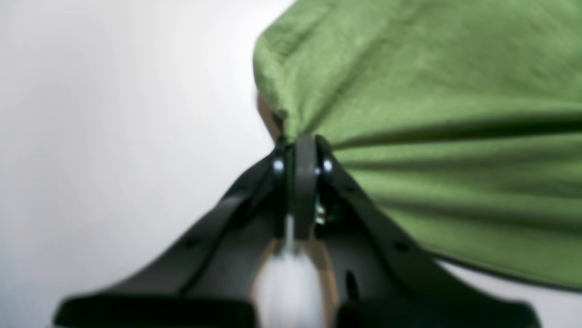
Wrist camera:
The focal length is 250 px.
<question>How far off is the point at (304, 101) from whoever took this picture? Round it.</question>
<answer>13 centimetres</answer>
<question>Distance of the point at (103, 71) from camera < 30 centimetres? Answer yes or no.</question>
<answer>Yes</answer>
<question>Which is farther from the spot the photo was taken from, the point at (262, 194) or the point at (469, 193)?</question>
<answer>The point at (469, 193)</answer>
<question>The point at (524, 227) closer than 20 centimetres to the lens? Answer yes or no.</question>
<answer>Yes</answer>
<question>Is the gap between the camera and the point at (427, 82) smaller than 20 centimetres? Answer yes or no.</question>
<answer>Yes</answer>
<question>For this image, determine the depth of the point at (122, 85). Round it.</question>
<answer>13 centimetres</answer>
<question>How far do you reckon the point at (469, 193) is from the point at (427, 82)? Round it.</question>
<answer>6 centimetres</answer>
